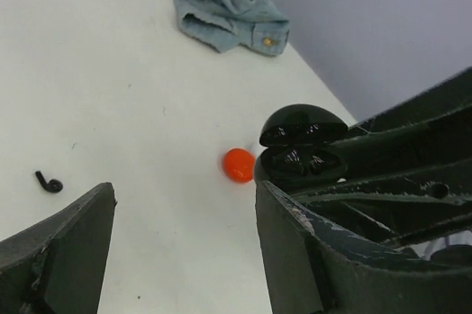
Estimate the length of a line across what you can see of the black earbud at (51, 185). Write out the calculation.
Physical size ≈ 2.8 cm
Opposite edges: (37, 178), (61, 190)
Size in the image = √((61 − 37)² + (190 − 178)²) = 27 px
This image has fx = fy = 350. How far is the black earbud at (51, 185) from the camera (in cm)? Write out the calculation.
Distance = focal length × physical size ÷ size in the image = 350 × 2.8 ÷ 27 = 36.3 cm
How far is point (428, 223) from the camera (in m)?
0.187
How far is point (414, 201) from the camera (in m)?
0.176
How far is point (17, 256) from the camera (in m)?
0.075
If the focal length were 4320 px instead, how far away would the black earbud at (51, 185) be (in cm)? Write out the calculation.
Distance = focal length × physical size ÷ size in the image = 4320 × 2.8 ÷ 27 = 448.0 cm
